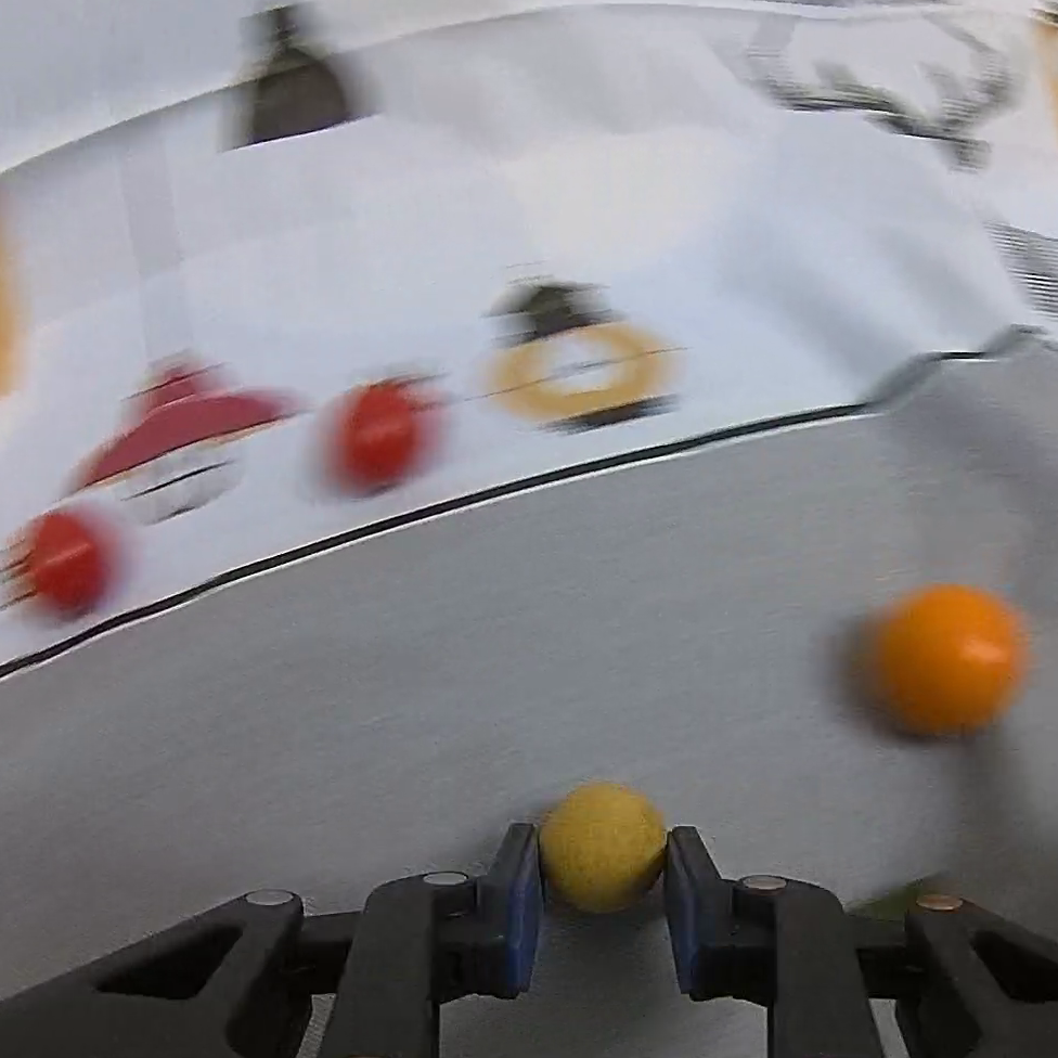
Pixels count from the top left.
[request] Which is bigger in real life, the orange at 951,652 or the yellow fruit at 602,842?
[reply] the orange
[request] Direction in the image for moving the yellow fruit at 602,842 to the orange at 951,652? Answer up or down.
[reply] up
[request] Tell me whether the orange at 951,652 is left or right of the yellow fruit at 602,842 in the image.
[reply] right
